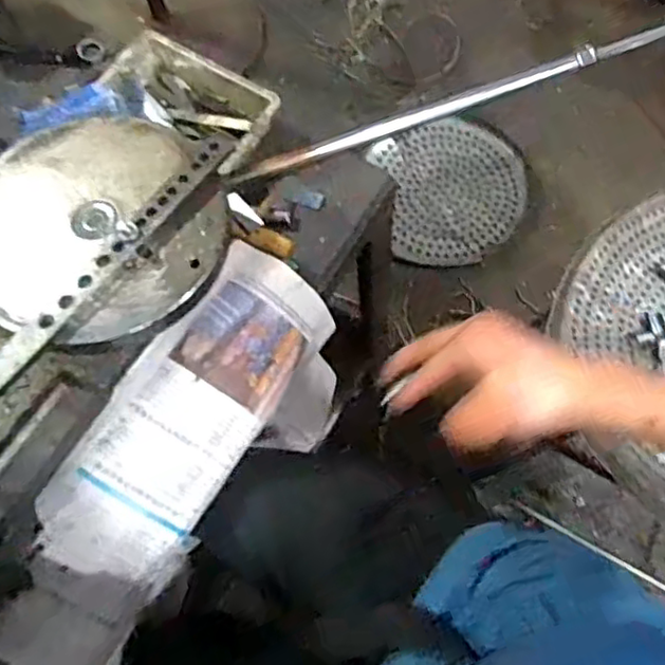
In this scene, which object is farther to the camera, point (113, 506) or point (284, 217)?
point (284, 217)

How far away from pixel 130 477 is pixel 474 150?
117.5 cm

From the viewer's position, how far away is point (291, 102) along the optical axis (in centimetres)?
164.9

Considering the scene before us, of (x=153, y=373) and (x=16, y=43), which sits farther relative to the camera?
(x=16, y=43)

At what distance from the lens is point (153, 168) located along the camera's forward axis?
1.799 ft

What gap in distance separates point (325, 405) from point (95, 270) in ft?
1.333

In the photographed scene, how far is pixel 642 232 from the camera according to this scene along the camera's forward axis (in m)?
0.706

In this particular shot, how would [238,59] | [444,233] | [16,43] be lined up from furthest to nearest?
[238,59] > [444,233] > [16,43]

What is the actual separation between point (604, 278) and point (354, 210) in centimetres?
27.1

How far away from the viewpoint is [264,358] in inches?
24.42

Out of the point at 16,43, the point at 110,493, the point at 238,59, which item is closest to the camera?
the point at 110,493

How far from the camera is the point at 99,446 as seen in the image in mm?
580

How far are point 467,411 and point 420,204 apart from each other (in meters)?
1.121

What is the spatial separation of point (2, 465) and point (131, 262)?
15.3cm

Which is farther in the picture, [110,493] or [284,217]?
[284,217]

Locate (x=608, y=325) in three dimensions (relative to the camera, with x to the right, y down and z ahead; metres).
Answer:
(0.284, -0.009, 0.681)

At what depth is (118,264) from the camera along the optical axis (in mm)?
508

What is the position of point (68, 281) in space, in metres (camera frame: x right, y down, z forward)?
(-0.183, -0.039, 0.505)

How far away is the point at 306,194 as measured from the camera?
0.679 meters

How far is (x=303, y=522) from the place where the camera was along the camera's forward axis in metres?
0.609

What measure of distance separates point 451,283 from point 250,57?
2.469 ft

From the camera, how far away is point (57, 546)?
1.857 ft

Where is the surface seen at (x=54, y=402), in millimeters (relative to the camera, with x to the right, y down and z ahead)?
(-186, 43, 502)
